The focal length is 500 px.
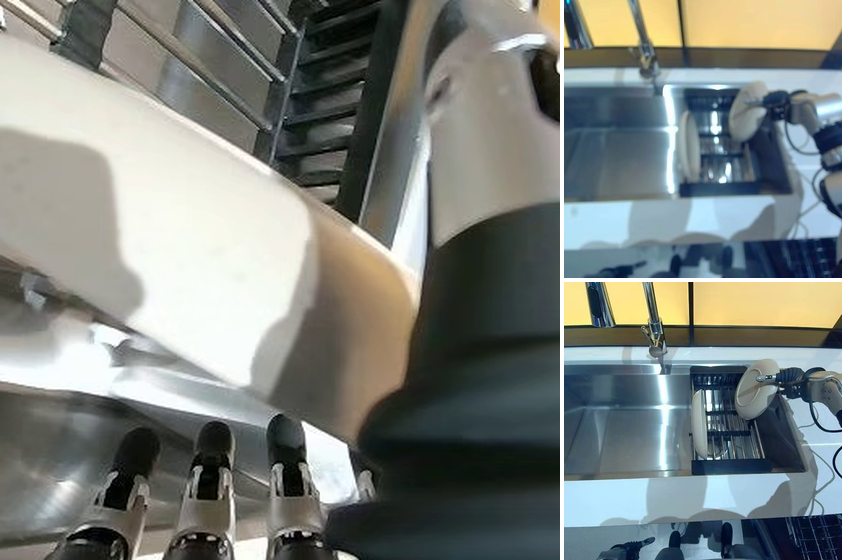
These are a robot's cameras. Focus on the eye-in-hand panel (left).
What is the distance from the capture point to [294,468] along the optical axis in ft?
0.41

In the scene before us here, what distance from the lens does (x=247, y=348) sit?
0.246 feet

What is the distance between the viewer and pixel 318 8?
0.29 meters

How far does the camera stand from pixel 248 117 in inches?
11.35

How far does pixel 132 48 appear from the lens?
0.24 meters

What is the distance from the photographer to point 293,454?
0.430ft
